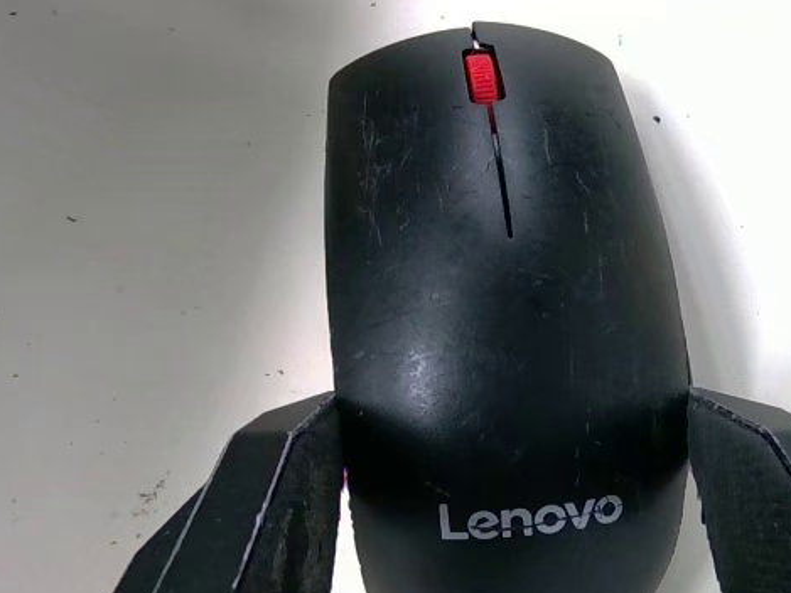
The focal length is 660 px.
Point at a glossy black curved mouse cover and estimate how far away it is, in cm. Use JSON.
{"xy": [511, 378], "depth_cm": 9.6}
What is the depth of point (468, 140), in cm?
10.8
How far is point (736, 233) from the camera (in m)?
0.135
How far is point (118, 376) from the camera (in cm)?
13.4
